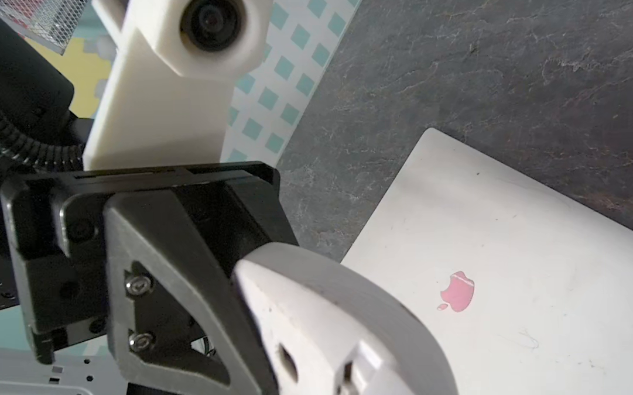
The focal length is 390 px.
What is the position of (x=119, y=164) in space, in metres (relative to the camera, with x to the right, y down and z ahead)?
(-0.073, -0.010, 0.161)

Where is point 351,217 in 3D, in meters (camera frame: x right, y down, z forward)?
(0.046, 0.026, 0.497)

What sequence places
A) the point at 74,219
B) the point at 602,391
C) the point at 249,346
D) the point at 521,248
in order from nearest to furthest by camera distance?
the point at 249,346 < the point at 74,219 < the point at 602,391 < the point at 521,248

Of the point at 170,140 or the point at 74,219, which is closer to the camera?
the point at 74,219

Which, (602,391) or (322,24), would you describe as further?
(322,24)

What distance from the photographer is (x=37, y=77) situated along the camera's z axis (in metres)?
0.193

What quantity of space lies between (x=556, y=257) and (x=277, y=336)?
25.8 centimetres

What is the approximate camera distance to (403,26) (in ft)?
1.881

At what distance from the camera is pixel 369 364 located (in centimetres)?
7.4

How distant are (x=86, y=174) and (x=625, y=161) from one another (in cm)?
32.9

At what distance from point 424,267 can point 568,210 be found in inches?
5.38

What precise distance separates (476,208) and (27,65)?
0.311 meters

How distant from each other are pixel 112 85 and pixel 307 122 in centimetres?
55.5

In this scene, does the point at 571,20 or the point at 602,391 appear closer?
the point at 602,391

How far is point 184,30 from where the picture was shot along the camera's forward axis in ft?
0.414

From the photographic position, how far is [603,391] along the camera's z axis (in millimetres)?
219

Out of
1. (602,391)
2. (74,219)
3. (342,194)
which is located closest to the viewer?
(74,219)

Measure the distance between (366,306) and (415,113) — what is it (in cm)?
42.1

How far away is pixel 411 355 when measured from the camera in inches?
2.98

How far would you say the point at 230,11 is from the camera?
0.133 metres

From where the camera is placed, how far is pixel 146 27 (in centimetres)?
12.7

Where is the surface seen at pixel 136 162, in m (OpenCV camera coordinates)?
(-0.067, -0.011, 0.164)

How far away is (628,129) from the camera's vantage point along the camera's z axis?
0.900 ft
